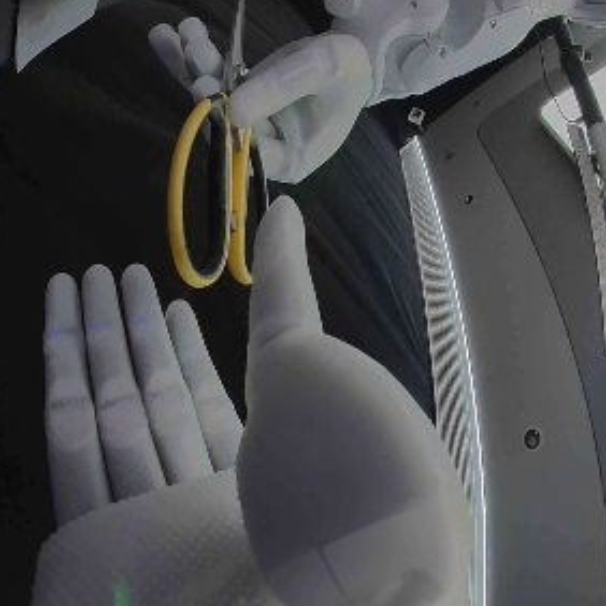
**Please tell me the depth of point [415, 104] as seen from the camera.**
About 2571 mm

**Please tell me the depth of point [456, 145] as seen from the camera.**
About 2216 mm

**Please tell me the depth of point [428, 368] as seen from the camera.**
About 1624 mm

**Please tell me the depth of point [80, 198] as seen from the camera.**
About 463 mm

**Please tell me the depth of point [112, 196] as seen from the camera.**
About 521 mm

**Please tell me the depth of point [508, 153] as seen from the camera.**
About 1749 mm

